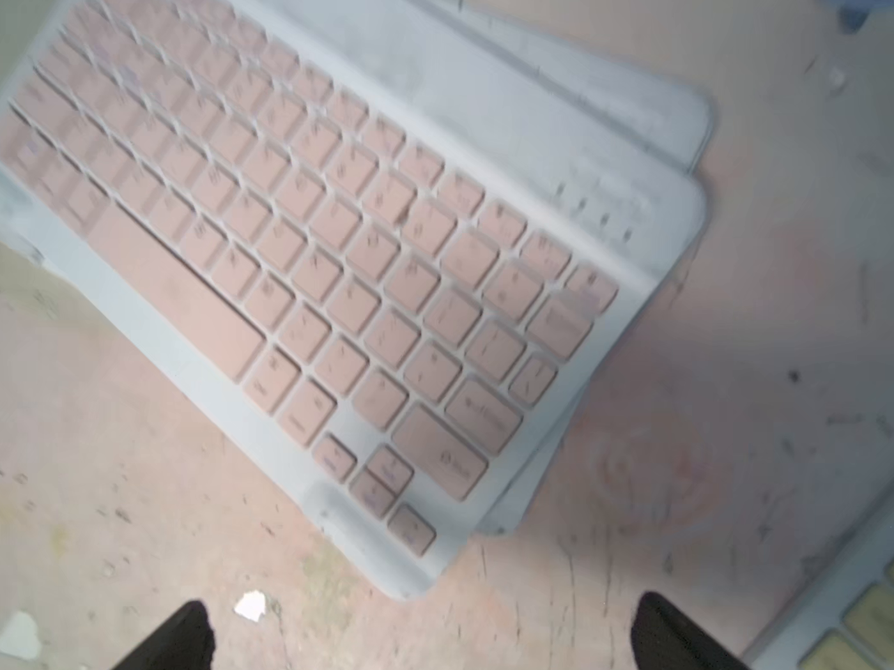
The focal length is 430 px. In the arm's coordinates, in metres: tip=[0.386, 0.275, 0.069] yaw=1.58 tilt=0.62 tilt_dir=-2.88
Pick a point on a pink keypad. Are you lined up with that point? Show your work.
Pink keypad: pixel (323, 237)
Spot straight below the gripper: (440, 552)
Gap right in the picture ≈ -0.040 m
Gap up in the picture ≈ 0.103 m
Picture right, in the arm's axes = (cos(yaw), sin(yaw)) = (cos(1.58), sin(1.58)) = (-0.009, 1.000)
Picture up, in the arm's axes = (-sin(yaw), cos(yaw)) = (-1.000, -0.009)
Move = gap right · picture right + gap up · picture up = -0.040 · (-0.009, 1.000) + 0.103 · (-1.000, -0.009) = (-0.103, -0.041) m
New position = tip + move = (0.386, 0.275) + (-0.103, -0.041) = (0.283, 0.234) m
Length of the move = √((-0.103)² + (-0.041)²) = 0.111 m
Lined up (within 0.02 m)? 0.111 ≥ 0.02, so no
